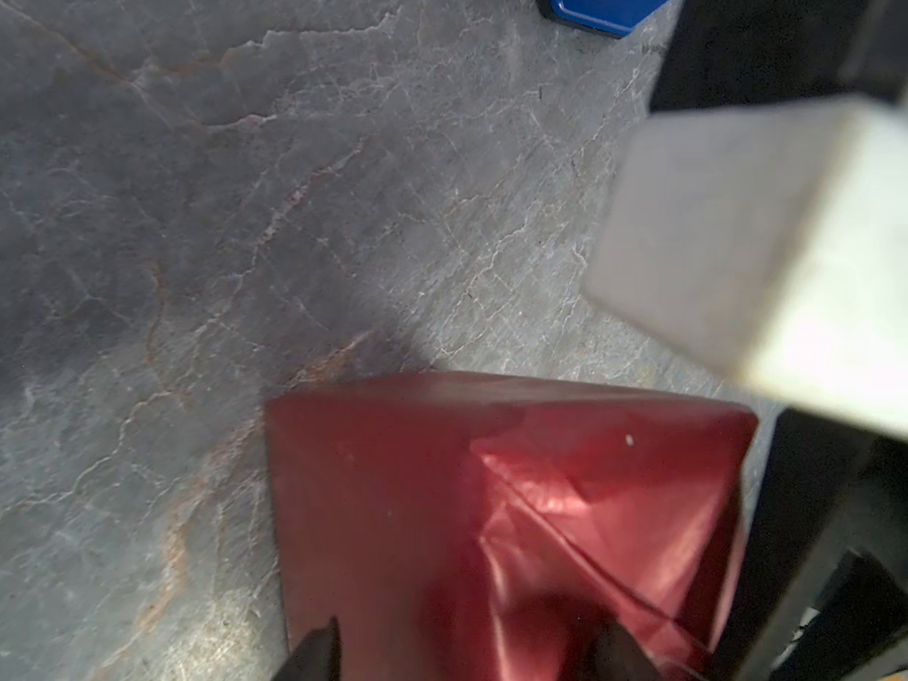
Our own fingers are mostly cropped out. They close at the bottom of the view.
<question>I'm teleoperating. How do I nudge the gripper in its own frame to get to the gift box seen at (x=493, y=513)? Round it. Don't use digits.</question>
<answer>Right by one centimetre; up by four centimetres; back by zero centimetres</answer>
